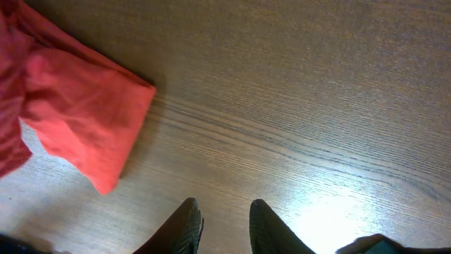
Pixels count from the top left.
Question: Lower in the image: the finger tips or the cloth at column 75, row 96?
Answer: the finger tips

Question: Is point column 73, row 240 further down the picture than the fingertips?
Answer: yes

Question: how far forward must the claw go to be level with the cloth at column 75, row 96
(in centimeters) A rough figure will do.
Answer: 19 cm

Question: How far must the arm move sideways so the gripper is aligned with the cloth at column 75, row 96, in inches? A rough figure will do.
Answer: left: 7 in

